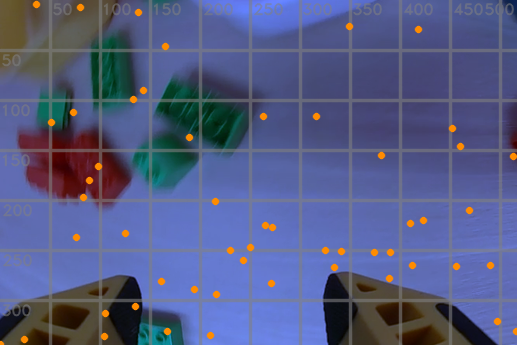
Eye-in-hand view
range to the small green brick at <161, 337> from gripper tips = 7.0 inches
